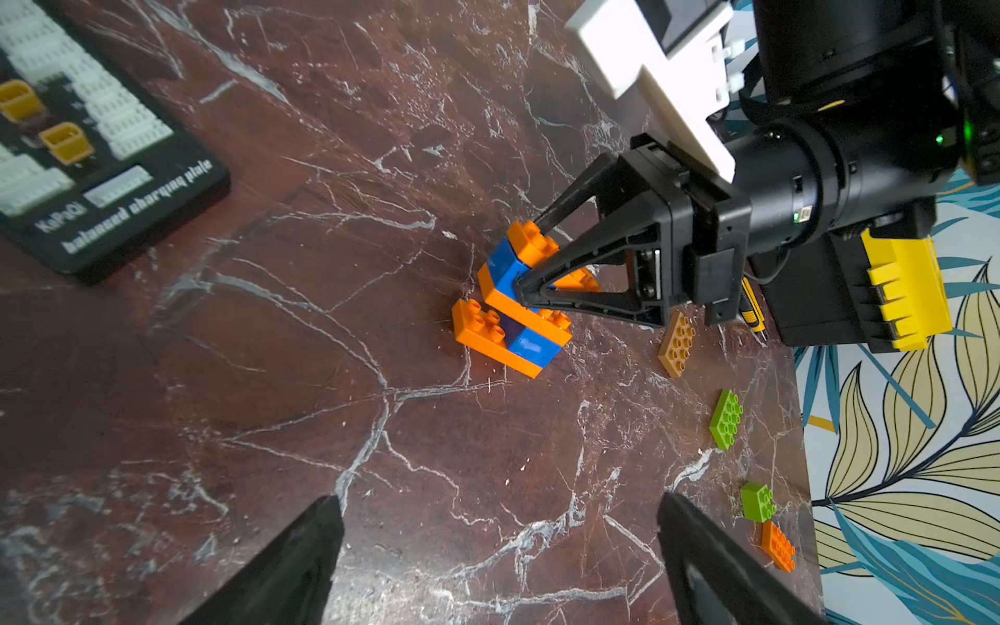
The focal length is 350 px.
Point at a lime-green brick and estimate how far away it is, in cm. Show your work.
Pixel: (724, 424)
Edge pixels: (717, 445), (734, 393)
Span in the image = sqrt((734 - 717)^2 + (445 - 393)^2) = 55 px
Actual span ≈ 6.6 cm
Depth = focal length * actual span / span in the image = 350 * 6.6 / 55 = 42.0 cm
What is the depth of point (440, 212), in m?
0.237
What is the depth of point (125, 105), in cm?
13.8
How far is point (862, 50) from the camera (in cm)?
15.1
